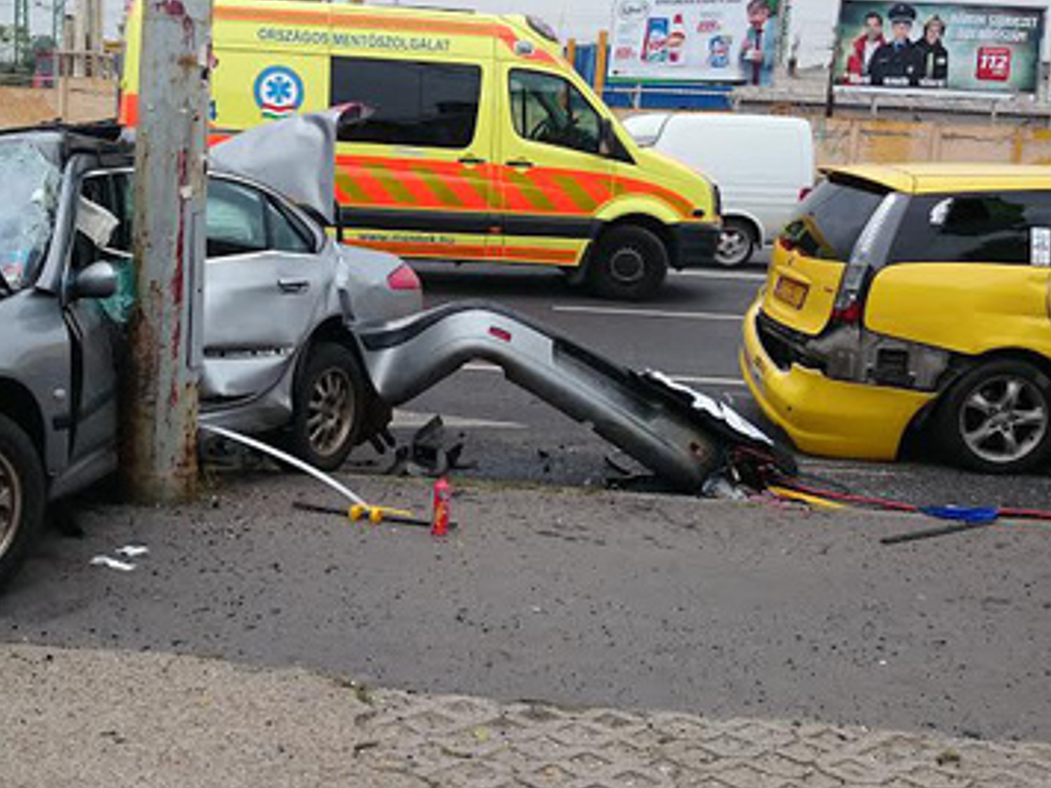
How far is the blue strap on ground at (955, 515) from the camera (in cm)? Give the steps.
Opposite edges: (918, 511), (1001, 515)
Real size ≈ 36.3 cm
Apparent size = √((1001 − 918)² + (515 − 511)²) = 83 px
Focal length ≈ 1380 px
Depth = focal length × real size / apparent size = 1380 × 36.3 / 83 = 603.5 cm
